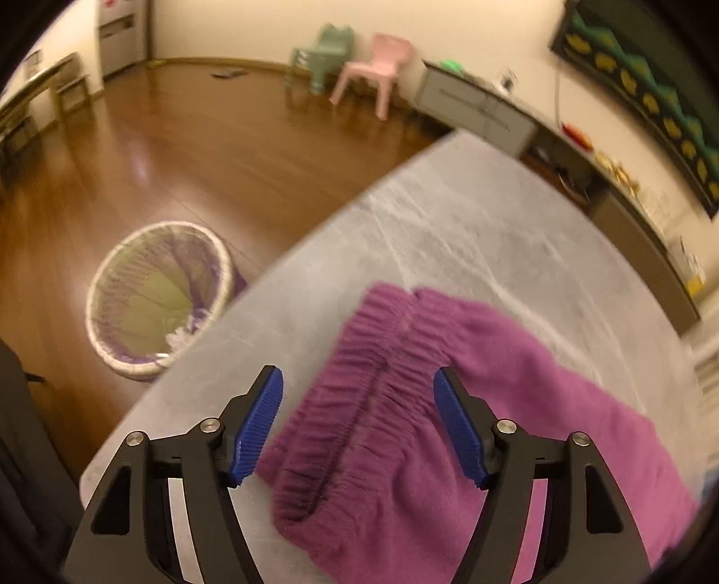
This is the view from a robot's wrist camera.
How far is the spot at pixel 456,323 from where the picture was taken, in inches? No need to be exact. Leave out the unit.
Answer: 6
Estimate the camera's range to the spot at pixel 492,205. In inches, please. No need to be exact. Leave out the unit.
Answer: 11
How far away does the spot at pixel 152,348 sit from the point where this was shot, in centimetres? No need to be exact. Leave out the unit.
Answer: 44
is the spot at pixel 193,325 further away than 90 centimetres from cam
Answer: No
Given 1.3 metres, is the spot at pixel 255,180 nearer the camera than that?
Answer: Yes
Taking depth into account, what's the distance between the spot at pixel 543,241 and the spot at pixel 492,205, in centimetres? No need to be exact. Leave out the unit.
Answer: 8
